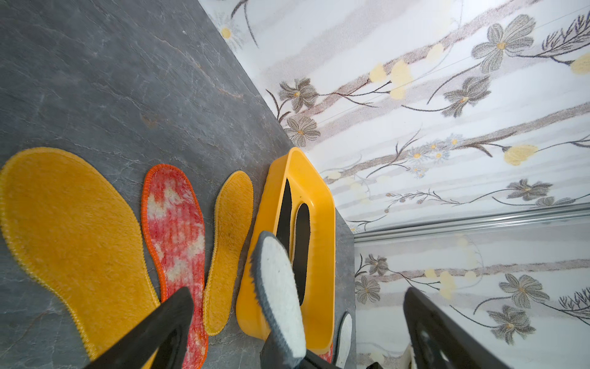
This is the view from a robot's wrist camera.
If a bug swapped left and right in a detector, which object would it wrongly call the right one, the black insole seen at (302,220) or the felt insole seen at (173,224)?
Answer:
the felt insole
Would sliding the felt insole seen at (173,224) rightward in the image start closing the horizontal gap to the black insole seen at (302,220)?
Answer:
yes
